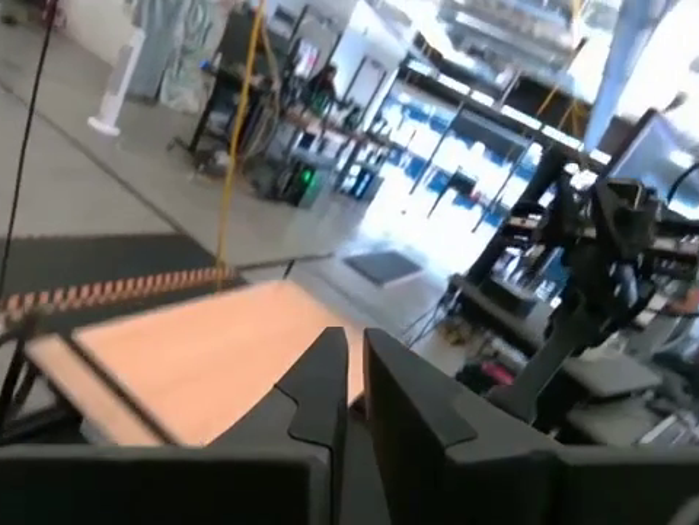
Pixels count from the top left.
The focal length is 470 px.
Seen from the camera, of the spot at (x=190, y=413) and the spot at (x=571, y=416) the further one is the spot at (x=571, y=416).
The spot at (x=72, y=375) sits thirty-three centimetres from the camera.
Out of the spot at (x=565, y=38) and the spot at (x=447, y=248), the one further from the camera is the spot at (x=447, y=248).
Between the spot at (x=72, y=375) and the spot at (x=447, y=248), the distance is five hundred thirty-two centimetres.
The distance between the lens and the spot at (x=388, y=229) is five hundred seventy-five centimetres.
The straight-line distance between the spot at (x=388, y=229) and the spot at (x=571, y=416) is four hundred seventy centimetres.
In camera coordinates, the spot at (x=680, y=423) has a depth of one hundred thirty-three centimetres.
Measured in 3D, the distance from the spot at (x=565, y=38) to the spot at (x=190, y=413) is five hundred thirty-three centimetres.
